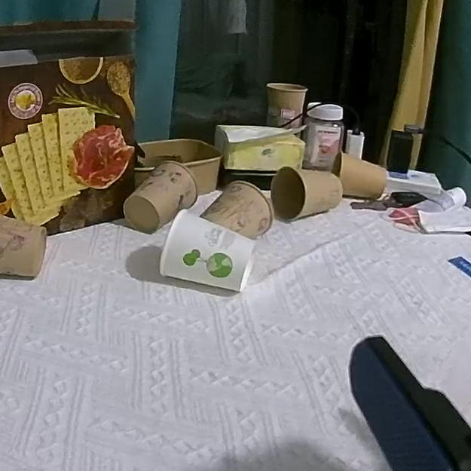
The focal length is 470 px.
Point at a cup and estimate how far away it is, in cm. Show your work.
Position in the image: (168, 191)
Edge pixels: (132, 226), (189, 170)
Size in the image = √((189 - 132)² + (226 - 170)²) = 80 px
Real size ≈ 10.4 cm
Depth = focal length · real size / size in the image = 470 · 10.4 / 80 = 61.1 cm
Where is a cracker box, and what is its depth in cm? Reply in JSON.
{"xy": [13, 120], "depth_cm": 49.2}
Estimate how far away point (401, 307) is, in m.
0.44
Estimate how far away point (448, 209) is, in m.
0.63
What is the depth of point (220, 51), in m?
1.50
